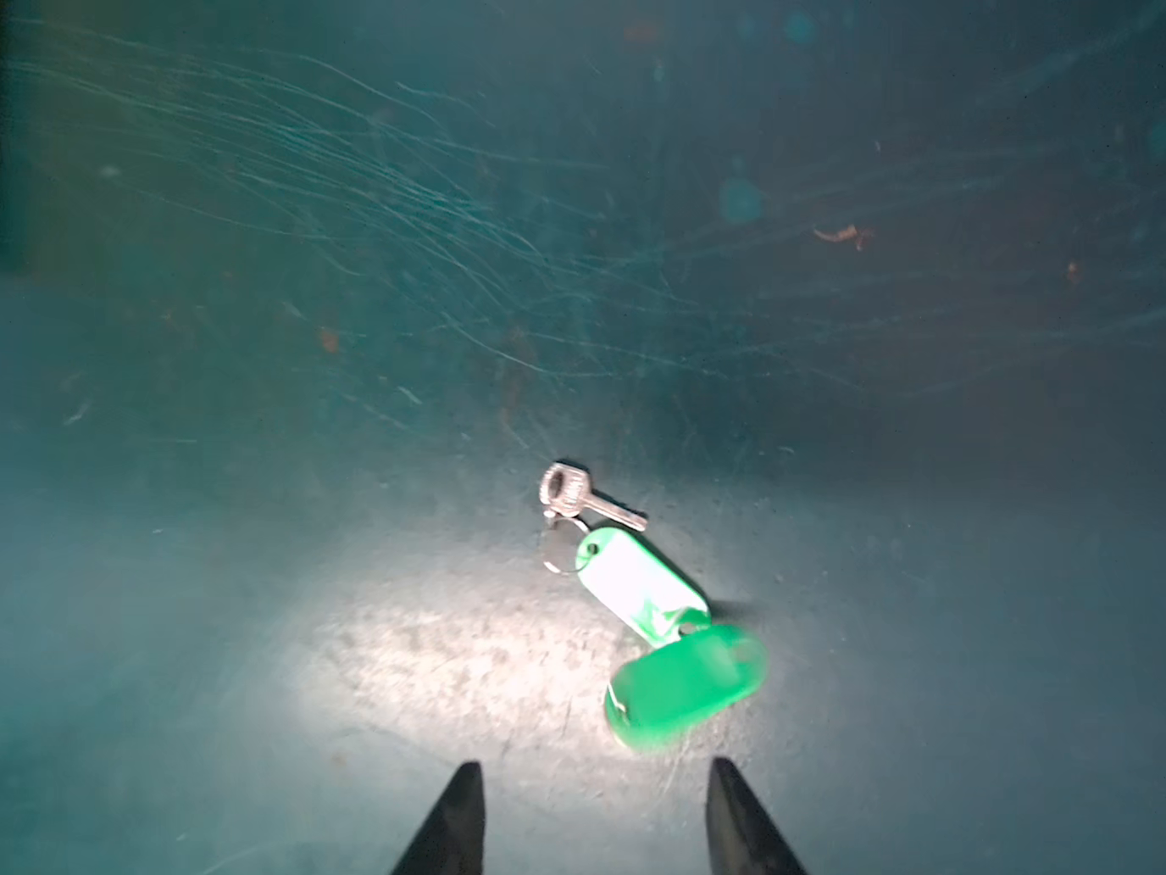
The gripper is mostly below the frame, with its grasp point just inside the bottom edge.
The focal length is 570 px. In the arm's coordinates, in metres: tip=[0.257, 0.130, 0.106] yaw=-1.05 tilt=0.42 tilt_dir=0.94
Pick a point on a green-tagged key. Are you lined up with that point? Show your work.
Green-tagged key: pixel (624, 574)
Going straight down, the gripper lands at: (636, 629)
Gap right in the image ≈ -0.004 m
Gap up in the image ≈ 0.017 m
Image right, in the arm's axes = (cos(yaw), sin(yaw)) = (cos(-1.05), sin(-1.05)) = (0.498, -0.867)
Image up, in the arm's axes = (-sin(yaw), cos(yaw)) = (0.867, 0.498)
Move = gap right * image right + gap up * image up = -0.004 * (0.498, -0.867) + 0.017 * (0.867, 0.498) = (0.013, 0.012) m
New position = tip + move = (0.257, 0.130) + (0.013, 0.012) = (0.270, 0.142) m
Distance to move = sqrt(0.013^2 + 0.012^2) = 0.018 m
Lined up (within 0.02 m)? 0.018 < 0.02, so yes
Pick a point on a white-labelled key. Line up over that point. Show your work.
White-labelled key: pixel (569, 496)
Going straight down, the gripper lands at: (636, 629)
Gap right in the image ≈ -0.023 m
Gap up in the image ≈ 0.041 m
Image right, in the arm's axes = (cos(yaw), sin(yaw)) = (cos(-1.05), sin(-1.05)) = (0.498, -0.867)
Image up, in the arm's axes = (-sin(yaw), cos(yaw)) = (0.867, 0.498)
Move = gap right * image right + gap up * image up = -0.023 * (0.498, -0.867) + 0.041 * (0.867, 0.498) = (0.024, 0.040) m
New position = tip + move = (0.257, 0.130) + (0.024, 0.040) = (0.281, 0.170) m
Distance to move = sqrt(0.024^2 + 0.040^2) = 0.047 m
Lined up before moving (within 0.02 m)? 0.047 >= 0.02, so no
